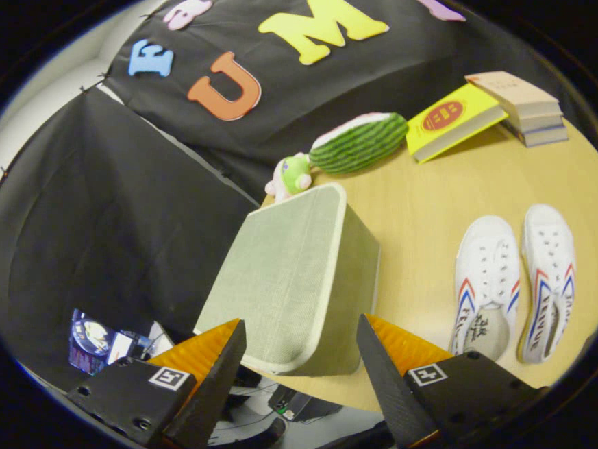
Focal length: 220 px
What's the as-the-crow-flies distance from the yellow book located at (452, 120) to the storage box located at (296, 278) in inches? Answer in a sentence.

The direct distance between the yellow book located at (452, 120) and the storage box located at (296, 278) works out to 18.7 inches.

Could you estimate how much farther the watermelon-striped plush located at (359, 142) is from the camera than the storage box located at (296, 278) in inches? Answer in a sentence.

Along the optical axis, the watermelon-striped plush located at (359, 142) lies beyond the storage box located at (296, 278) by 10.0 inches.

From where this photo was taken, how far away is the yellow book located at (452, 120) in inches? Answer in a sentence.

The yellow book located at (452, 120) has a depth from the camera of 13.1 inches.

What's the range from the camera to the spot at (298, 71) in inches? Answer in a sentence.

From the viewpoint of this photo, the spot at (298, 71) is 21.7 inches away.

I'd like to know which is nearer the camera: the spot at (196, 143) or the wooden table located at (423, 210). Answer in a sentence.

Looking at the spot at (196, 143) and the wooden table located at (423, 210), what sits nearer the lens is the wooden table located at (423, 210).

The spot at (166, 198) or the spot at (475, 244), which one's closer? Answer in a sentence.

Of the spot at (475, 244) and the spot at (166, 198), the one in front from the camera's view is the spot at (475, 244).

